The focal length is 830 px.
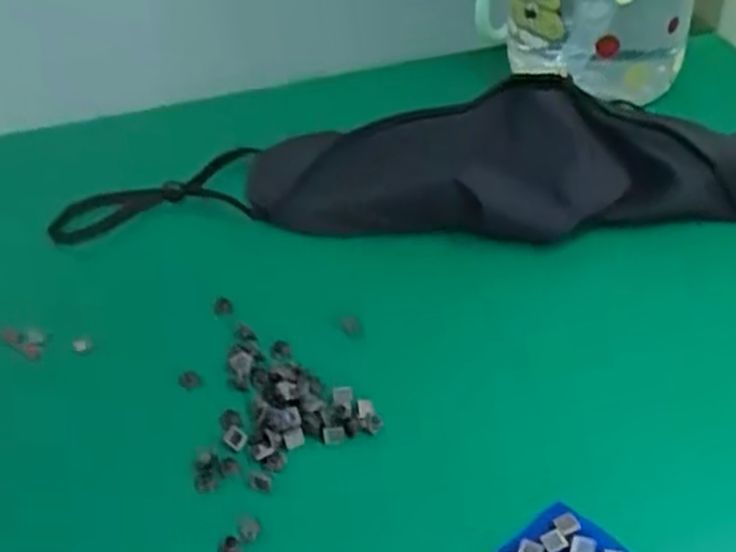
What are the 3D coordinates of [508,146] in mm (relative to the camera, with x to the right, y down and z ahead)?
(56, -49, 328)

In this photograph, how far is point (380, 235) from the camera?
1.076ft

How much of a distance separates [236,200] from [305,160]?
0.033 meters

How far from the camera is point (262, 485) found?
247 mm

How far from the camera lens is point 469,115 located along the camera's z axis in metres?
0.334

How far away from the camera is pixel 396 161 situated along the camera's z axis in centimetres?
32.2

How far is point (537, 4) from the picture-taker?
368 mm

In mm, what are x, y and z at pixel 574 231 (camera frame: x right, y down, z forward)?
(81, -17, 321)

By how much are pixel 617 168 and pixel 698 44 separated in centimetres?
13.7

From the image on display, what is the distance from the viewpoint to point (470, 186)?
0.321 metres

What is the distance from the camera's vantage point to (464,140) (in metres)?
0.329

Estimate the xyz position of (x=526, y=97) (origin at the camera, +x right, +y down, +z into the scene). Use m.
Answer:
(0.064, -0.068, 0.336)

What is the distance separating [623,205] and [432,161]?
0.242 feet

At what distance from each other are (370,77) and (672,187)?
169mm

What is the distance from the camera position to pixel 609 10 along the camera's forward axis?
1.284 ft

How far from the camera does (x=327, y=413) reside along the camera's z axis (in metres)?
0.260
